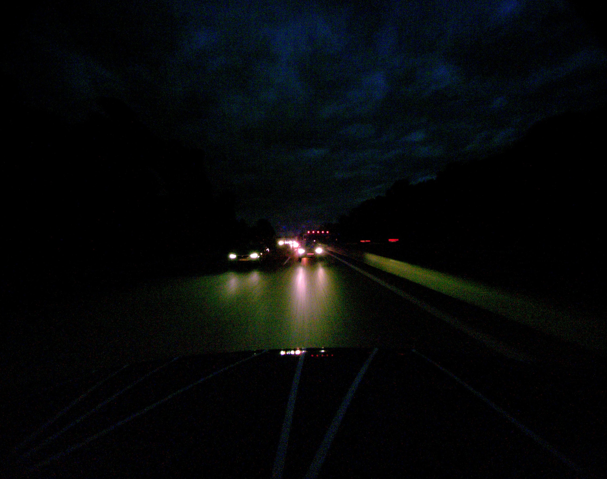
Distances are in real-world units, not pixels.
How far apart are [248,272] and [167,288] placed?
3.98 metres

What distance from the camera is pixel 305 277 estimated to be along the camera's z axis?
9408mm

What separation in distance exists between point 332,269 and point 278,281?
3871mm

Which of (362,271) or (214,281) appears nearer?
(214,281)

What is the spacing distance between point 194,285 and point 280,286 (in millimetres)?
3483

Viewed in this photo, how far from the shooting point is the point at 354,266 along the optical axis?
40.0 feet

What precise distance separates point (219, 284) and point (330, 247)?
75.2 feet

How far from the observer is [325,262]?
15046mm

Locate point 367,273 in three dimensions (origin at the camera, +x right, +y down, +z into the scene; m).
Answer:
(2.91, 1.47, 9.89)

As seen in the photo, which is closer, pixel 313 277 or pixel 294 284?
pixel 294 284

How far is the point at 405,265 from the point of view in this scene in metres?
7.85

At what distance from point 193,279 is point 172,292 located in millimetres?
2480

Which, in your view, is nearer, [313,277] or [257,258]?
[313,277]

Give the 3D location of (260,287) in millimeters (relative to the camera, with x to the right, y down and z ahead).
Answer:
(-1613, 1628, 7694)

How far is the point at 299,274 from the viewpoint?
10.2m

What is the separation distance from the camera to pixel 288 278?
367 inches

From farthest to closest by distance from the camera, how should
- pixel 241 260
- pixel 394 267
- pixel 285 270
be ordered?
pixel 241 260 → pixel 285 270 → pixel 394 267

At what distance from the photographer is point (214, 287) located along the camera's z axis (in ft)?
26.0

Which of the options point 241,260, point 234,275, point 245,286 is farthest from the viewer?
point 241,260

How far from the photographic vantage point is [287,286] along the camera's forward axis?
7.73 metres

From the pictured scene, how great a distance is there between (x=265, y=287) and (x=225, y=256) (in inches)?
703

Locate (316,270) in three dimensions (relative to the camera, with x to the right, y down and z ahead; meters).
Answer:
(0.64, 1.53, 11.59)

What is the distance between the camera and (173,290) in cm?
760
